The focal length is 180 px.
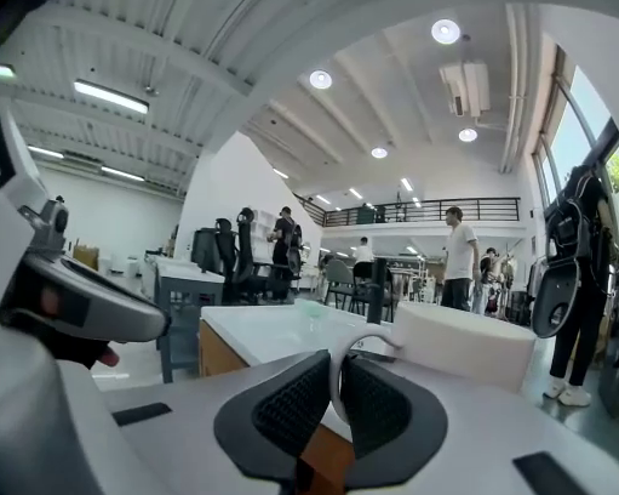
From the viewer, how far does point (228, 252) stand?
210.8 cm

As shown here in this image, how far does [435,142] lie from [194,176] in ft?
23.003

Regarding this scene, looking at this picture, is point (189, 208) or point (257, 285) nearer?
point (257, 285)

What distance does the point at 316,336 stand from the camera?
1.280 feet

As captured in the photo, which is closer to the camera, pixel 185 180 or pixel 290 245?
pixel 290 245

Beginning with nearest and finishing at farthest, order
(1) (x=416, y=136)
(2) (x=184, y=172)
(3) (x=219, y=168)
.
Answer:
1. (3) (x=219, y=168)
2. (2) (x=184, y=172)
3. (1) (x=416, y=136)

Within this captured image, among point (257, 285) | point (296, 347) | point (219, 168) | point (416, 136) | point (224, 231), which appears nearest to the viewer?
point (296, 347)

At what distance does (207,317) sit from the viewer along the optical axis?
0.390 m

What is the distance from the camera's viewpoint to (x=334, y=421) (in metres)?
0.131

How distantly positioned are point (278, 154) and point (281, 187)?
12.451 ft

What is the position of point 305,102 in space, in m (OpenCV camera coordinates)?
(-0.247, -4.682, 5.141)

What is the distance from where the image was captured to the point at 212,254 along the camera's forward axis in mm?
2484

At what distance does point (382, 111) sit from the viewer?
471.8 cm

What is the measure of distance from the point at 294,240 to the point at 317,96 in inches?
191.13

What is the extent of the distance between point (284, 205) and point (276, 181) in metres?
0.647

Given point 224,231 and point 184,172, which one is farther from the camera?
point 184,172

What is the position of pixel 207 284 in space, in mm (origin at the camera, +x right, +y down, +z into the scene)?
(-643, 223, 1084)

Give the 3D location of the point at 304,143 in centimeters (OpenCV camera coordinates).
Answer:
(-27.6, -417.8, 693.1)

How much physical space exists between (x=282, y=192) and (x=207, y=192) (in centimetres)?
211.1

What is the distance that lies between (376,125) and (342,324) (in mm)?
6979

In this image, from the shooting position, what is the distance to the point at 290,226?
3.052 m

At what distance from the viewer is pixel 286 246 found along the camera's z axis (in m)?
3.012

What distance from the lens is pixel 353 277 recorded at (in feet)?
6.390
